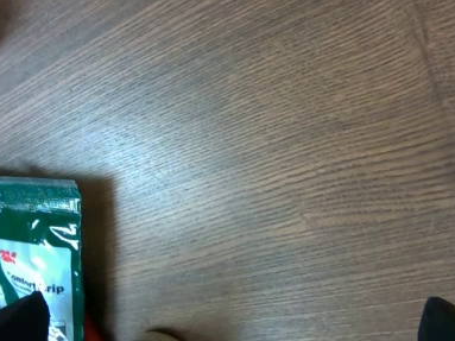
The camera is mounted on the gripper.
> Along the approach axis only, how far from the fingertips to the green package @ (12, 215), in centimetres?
The approach depth from the fingertips to the green package @ (12, 215) is about 14.1 cm.
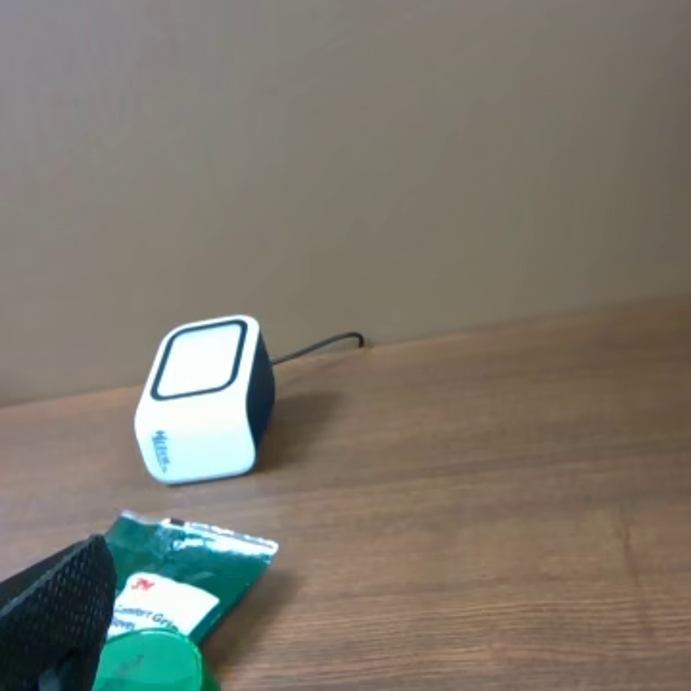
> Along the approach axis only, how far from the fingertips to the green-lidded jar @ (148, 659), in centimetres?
The approach depth from the fingertips to the green-lidded jar @ (148, 659) is about 8.6 cm.
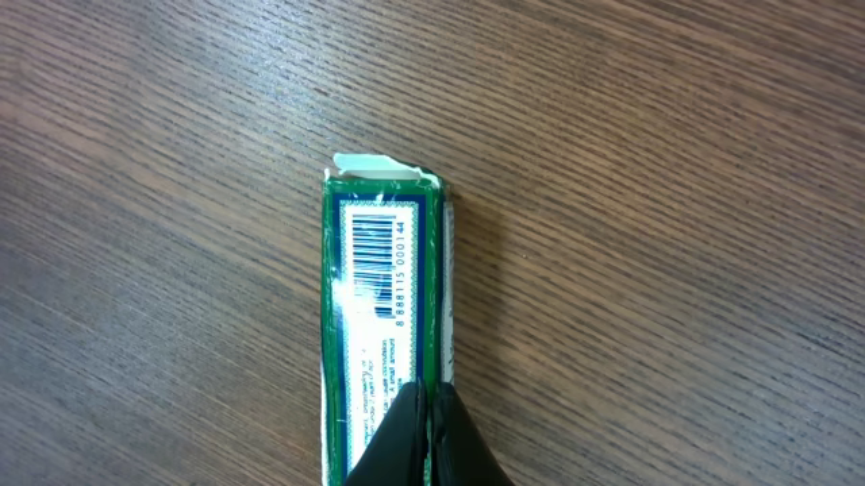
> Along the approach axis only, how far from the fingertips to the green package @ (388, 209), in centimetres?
The approach depth from the fingertips to the green package @ (388, 209) is about 1.9 cm.
